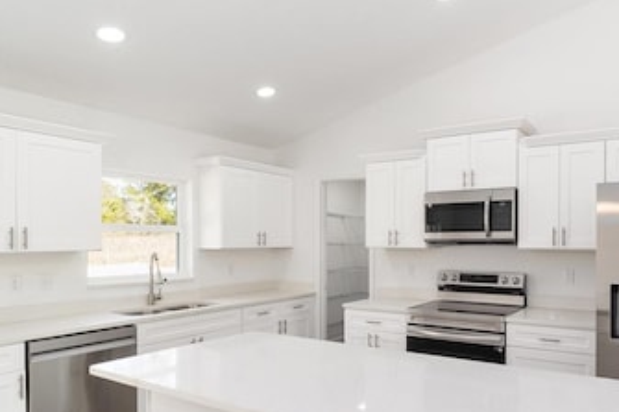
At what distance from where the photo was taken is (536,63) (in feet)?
12.1

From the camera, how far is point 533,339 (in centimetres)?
289

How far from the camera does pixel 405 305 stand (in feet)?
12.7

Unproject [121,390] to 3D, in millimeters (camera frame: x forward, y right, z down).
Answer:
(3447, -1226, 1279)

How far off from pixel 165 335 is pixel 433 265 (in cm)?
230

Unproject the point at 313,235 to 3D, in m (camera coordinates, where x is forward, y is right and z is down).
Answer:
(5.23, 0.10, 0.34)

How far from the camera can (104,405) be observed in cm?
339

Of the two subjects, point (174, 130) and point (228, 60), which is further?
point (174, 130)

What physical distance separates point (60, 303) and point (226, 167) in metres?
1.74

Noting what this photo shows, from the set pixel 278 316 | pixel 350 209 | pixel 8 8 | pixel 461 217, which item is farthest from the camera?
pixel 350 209

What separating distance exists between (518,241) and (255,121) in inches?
110

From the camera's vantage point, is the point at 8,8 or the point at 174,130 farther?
the point at 174,130

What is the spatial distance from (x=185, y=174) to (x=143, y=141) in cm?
47

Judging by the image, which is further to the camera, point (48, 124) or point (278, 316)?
point (278, 316)

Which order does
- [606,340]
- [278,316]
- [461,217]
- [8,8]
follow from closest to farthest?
[606,340]
[8,8]
[461,217]
[278,316]

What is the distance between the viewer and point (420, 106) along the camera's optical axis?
4.41 meters

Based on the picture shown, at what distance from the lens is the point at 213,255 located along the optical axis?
4.94m

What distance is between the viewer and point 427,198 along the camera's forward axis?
373 centimetres

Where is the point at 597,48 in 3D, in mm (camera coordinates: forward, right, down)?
(3371, 2293, -1256)

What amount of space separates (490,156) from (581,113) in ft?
2.78

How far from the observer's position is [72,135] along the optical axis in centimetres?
369

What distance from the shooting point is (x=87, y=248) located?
12.2ft

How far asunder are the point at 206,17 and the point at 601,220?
2.73 meters
